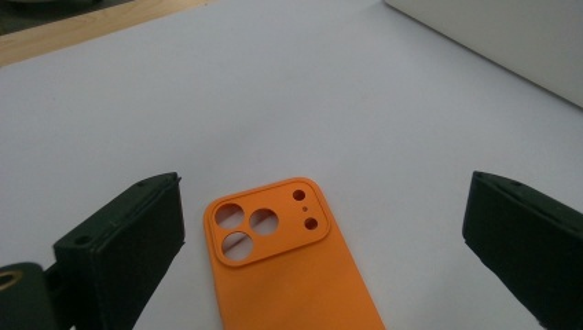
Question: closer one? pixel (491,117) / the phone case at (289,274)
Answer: the phone case at (289,274)

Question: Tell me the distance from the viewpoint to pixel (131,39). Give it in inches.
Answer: 11.6 in

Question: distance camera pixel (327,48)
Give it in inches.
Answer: 11.8 in

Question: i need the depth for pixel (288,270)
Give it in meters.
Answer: 0.160 m

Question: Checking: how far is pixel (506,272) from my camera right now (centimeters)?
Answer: 7.6 cm

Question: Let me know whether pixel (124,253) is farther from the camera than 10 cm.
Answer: no

